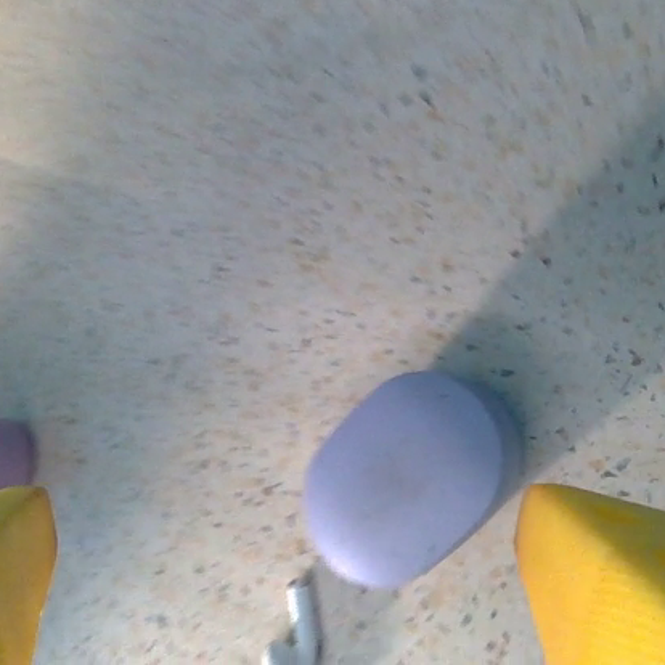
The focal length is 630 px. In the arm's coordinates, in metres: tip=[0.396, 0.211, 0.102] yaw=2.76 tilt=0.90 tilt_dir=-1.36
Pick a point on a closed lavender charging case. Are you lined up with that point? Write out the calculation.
Closed lavender charging case: at (408, 476)
Where the gripper would land if it went straight down: (449, 491)
Error right in the image: about -0.010 m
Error up in the image: about 0.003 m
Image right, in the arm's axes = (cos(yaw), sin(yaw)) = (cos(2.76), sin(2.76)) = (-0.928, 0.372)
Image up, in the arm's axes = (-sin(yaw), cos(yaw)) = (-0.372, -0.928)
Move = error right * image right + error up * image up = -0.010 * (-0.928, 0.372) + 0.003 * (-0.372, -0.928) = (0.008, -0.007) m
Goal = tip + move = (0.396, 0.211) + (0.008, -0.007) = (0.404, 0.204) m
Length of the move = sqrt(0.008^2 + (-0.007)^2) = 0.011 m
Lined up (within 0.02 m)? 0.011 < 0.02, so yes
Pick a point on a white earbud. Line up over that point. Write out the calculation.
White earbud: at (297, 625)
Where the gripper would land if it went straight down: (449, 491)
Error right in the image: about -0.059 m
Error up in the image: about -0.042 m
Image right, in the arm's axes = (cos(yaw), sin(yaw)) = (cos(2.76), sin(2.76)) = (-0.928, 0.372)
Image up, in the arm's axes = (-sin(yaw), cos(yaw)) = (-0.372, -0.928)
Move = error right * image right + error up * image up = -0.059 * (-0.928, 0.372) + (-0.042) * (-0.372, -0.928) = (0.070, 0.017) m
Goal = tip + move = (0.396, 0.211) + (0.070, 0.017) = (0.466, 0.228) m
Length of the move = sqrt(0.070^2 + 0.017^2) = 0.072 m
Lined up before the move (within 0.02 m)? 0.072 >= 0.02, so no
